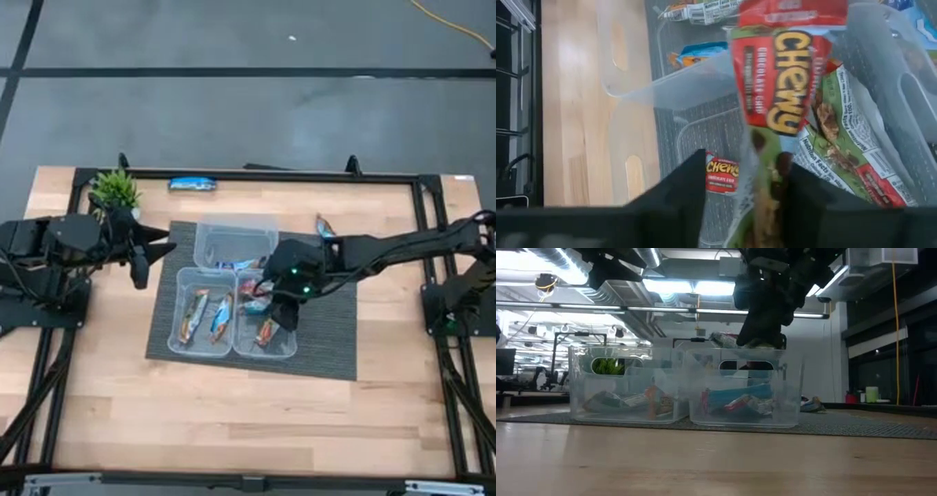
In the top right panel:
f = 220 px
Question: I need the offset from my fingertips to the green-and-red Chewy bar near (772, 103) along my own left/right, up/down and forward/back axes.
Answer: Right 0.8 centimeters, up 3.6 centimeters, back 2.7 centimeters

